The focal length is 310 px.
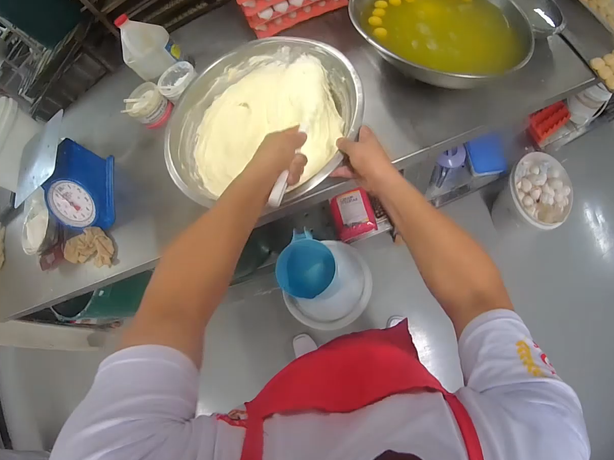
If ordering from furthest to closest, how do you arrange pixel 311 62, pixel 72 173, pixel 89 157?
pixel 89 157 > pixel 72 173 > pixel 311 62

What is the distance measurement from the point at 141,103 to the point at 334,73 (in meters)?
0.57

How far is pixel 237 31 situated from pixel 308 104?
0.52m

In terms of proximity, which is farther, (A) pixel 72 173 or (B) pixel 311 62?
(A) pixel 72 173

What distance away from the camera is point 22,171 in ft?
1.96

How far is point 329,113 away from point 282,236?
0.80 metres

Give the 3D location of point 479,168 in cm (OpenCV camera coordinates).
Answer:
(74.9, -24.7, 117.0)

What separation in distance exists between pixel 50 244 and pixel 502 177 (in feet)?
5.92

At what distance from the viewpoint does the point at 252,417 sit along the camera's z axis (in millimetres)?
224

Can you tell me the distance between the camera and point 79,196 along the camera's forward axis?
0.69 meters

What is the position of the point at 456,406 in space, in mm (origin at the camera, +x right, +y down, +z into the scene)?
(130, 149, 210)

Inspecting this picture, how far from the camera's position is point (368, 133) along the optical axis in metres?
0.47

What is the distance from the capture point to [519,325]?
26.0cm

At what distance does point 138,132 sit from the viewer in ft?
2.71

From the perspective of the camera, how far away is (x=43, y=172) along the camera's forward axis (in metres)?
0.55

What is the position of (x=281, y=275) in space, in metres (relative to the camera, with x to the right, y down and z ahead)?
(-0.071, 0.126, 0.863)

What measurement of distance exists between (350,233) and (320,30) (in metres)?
0.77

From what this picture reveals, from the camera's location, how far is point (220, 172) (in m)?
0.62

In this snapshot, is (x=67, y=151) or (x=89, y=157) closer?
(x=67, y=151)

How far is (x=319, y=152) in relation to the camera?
572 mm

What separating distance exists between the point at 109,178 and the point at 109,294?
0.39 m

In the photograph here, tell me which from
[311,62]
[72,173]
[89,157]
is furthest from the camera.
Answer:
[89,157]

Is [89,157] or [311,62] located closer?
[311,62]
